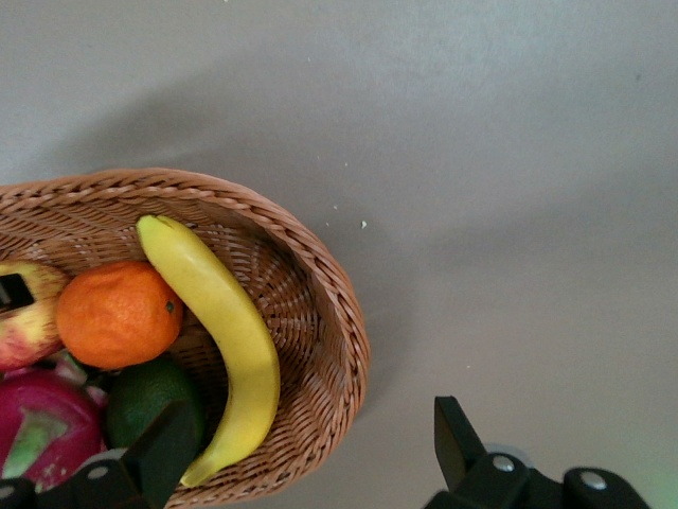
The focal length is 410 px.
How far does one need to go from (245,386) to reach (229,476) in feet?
0.241

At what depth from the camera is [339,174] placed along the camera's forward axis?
0.299 meters

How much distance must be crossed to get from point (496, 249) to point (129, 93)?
290mm

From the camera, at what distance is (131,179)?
0.239m

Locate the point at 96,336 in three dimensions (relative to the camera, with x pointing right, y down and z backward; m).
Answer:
(-0.152, 0.050, -0.253)

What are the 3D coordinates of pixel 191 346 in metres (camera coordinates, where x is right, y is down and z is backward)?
(-0.117, 0.070, -0.319)

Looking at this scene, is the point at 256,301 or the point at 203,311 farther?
the point at 256,301

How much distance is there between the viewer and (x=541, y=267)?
31.7 cm

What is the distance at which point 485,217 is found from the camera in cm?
30.7

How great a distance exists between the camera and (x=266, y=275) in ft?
1.020

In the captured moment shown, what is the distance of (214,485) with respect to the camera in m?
0.297

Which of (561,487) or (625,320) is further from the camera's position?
(625,320)

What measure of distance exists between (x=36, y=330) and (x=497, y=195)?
0.330 meters

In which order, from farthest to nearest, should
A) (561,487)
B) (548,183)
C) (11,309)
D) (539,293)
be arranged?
(539,293) > (548,183) > (11,309) > (561,487)

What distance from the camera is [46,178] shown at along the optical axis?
301 mm

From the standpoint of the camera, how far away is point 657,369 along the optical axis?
33.9 centimetres

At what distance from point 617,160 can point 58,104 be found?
1.320ft

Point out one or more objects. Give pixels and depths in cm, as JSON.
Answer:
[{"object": "dark green fruit", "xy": [148, 398], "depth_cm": 27.6}, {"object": "ridged orange fruit", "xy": [117, 315], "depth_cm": 25.4}, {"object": "magenta dragon fruit", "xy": [43, 425], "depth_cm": 25.9}]
